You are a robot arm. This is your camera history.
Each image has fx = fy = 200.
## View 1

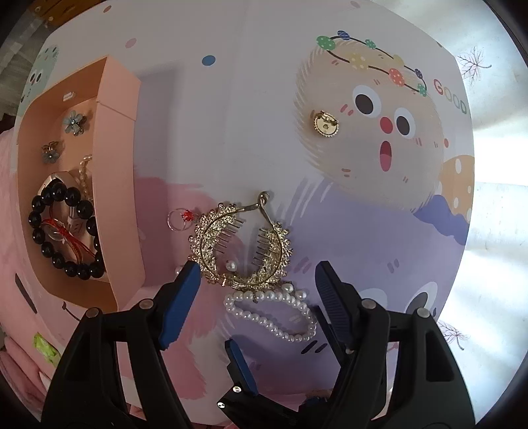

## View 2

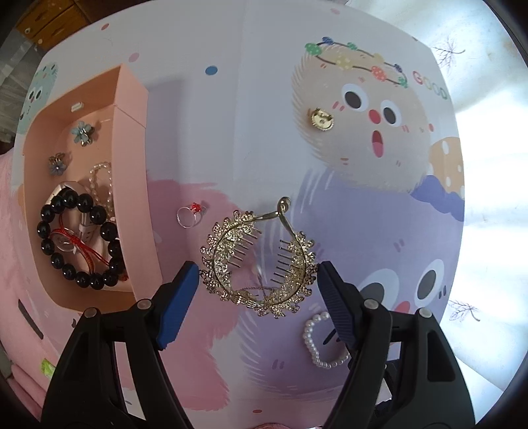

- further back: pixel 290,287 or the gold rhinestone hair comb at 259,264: gold rhinestone hair comb at 259,264
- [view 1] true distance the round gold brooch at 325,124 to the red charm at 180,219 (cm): 12.8
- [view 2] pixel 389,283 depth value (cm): 17.1
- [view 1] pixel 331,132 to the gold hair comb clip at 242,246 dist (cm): 10.8
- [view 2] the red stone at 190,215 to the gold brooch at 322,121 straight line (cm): 13.0
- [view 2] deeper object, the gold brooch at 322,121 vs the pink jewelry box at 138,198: gold brooch
